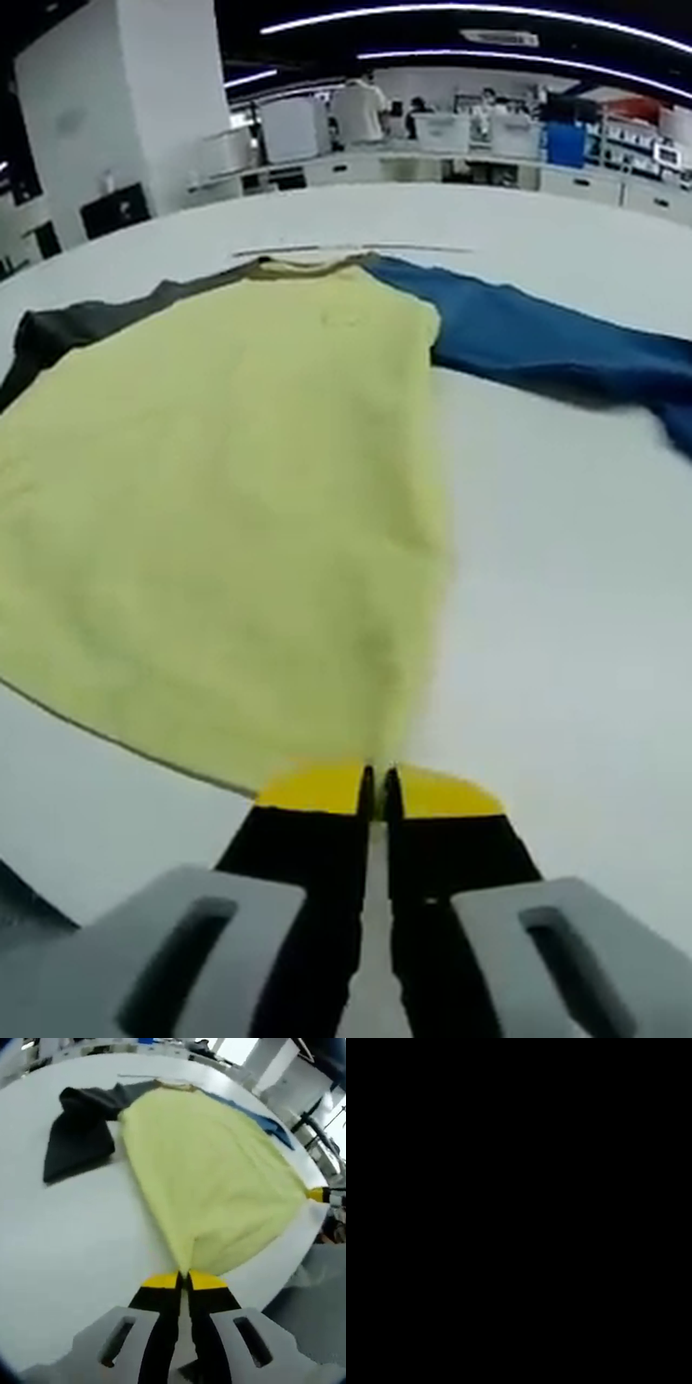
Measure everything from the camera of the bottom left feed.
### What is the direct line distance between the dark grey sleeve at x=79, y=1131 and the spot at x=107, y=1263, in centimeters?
16.7 centimeters.

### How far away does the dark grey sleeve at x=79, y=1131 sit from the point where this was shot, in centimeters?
15.3 centimeters.

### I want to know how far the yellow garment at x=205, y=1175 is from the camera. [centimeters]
17.4 centimeters.

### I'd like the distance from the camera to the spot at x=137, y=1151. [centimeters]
16.4 centimeters.

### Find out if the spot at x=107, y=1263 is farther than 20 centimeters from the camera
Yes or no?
No.

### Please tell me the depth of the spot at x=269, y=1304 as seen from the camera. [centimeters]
12.8 centimeters.

